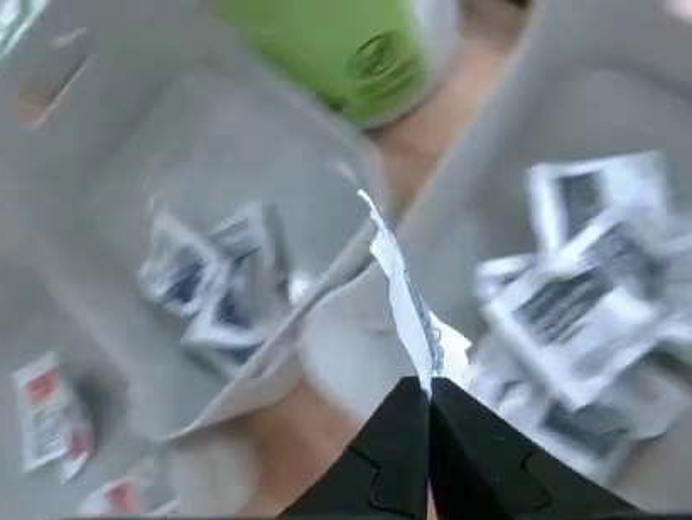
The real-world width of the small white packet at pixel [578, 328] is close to 54 mm.
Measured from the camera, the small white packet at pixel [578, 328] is 222 mm away.
